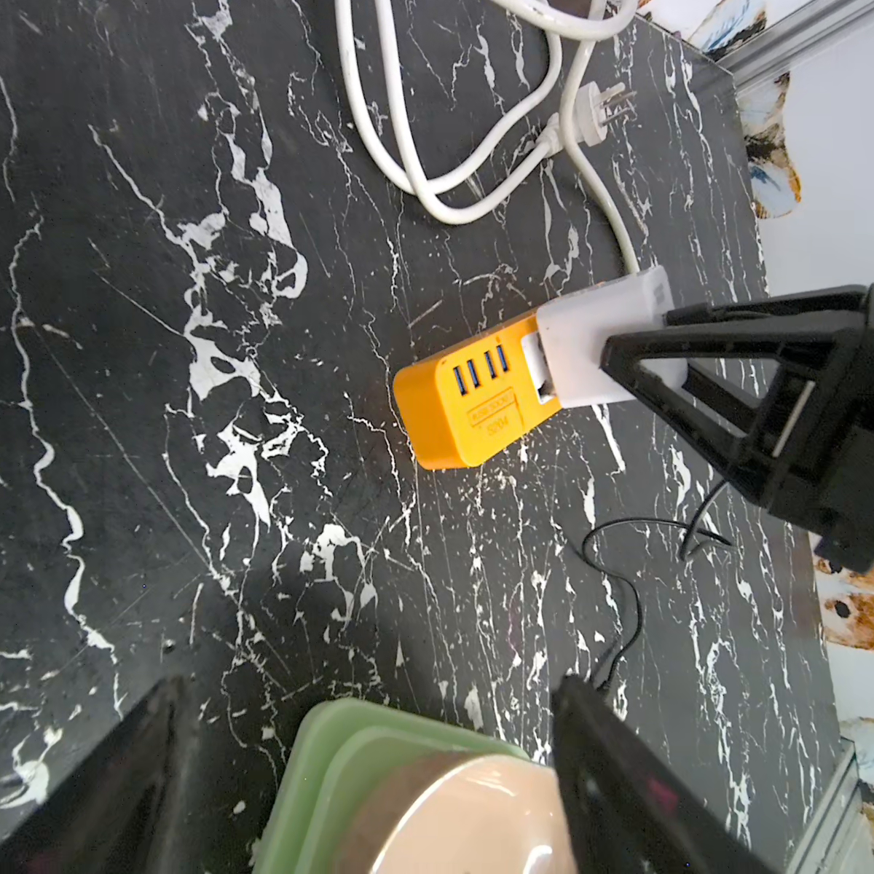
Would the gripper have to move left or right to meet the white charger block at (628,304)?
right
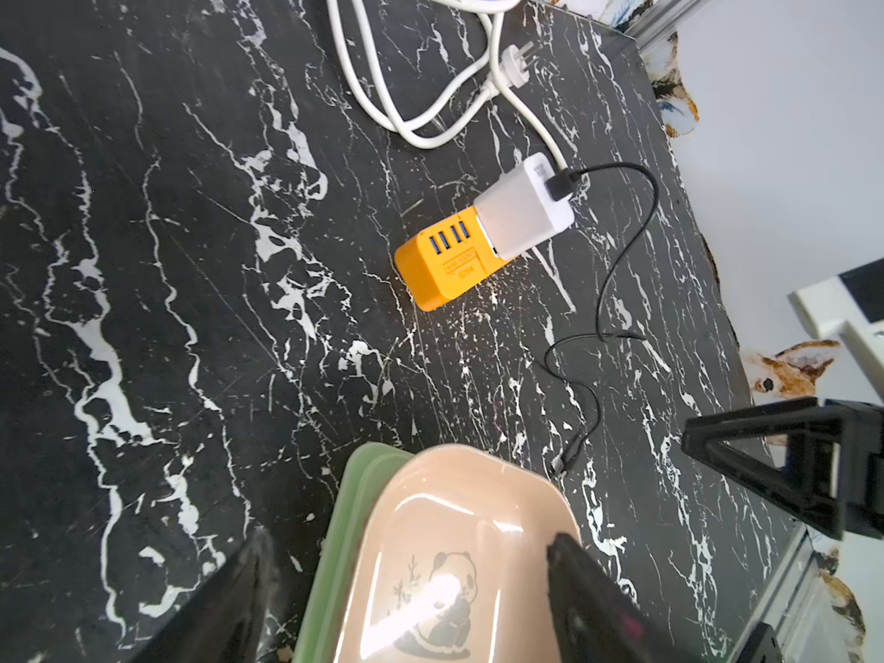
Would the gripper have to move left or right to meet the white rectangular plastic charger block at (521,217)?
right
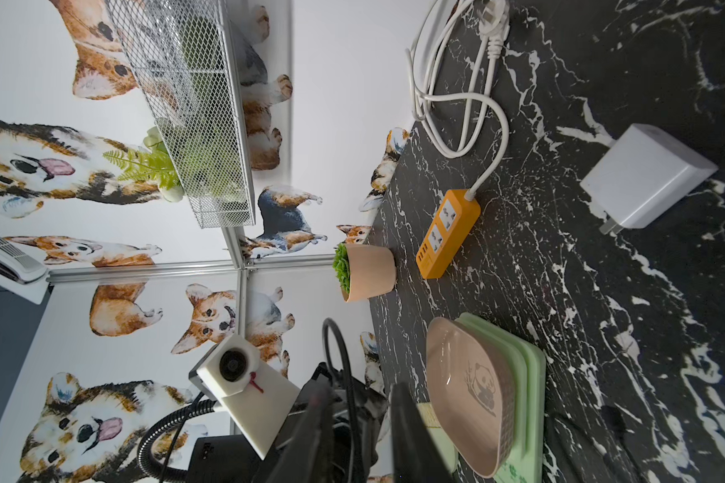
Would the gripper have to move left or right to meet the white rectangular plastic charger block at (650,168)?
right
